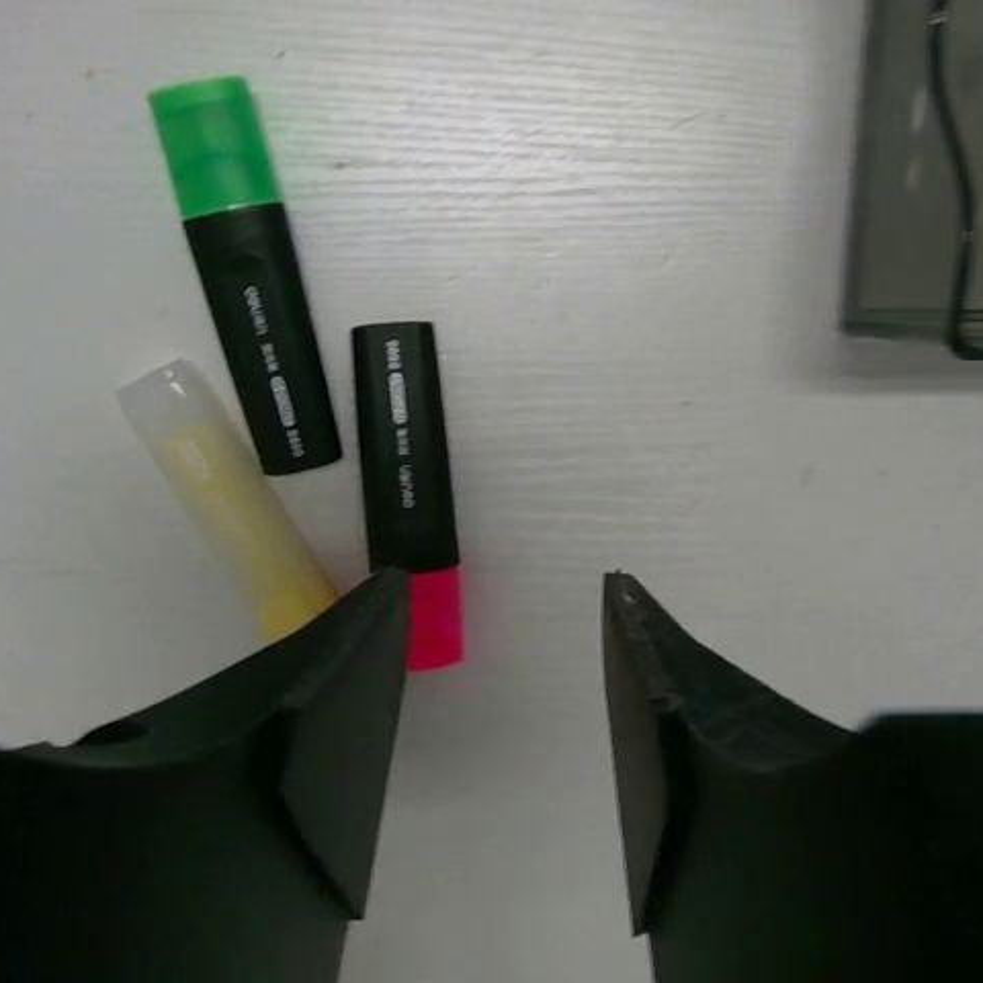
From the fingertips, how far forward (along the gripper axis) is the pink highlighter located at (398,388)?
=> 8.8 cm
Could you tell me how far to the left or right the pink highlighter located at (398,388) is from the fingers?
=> 3.3 cm to the left
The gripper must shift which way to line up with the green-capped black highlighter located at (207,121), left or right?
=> left
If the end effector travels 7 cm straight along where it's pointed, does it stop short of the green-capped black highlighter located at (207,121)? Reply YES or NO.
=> YES
